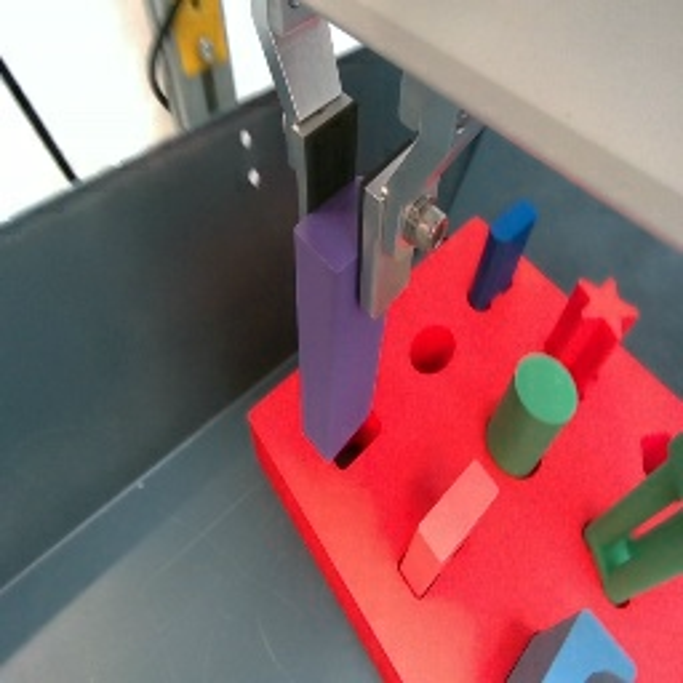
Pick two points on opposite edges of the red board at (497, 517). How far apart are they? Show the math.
Physical size ≈ 23.2 cm
Edge pixels: (361, 634), (655, 383)
Size in pixels = sqrt((655 - 361)^2 + (634 - 383)^2) = 387 px
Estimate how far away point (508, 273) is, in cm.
29.9
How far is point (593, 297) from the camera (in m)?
0.246
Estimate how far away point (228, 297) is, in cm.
28.9
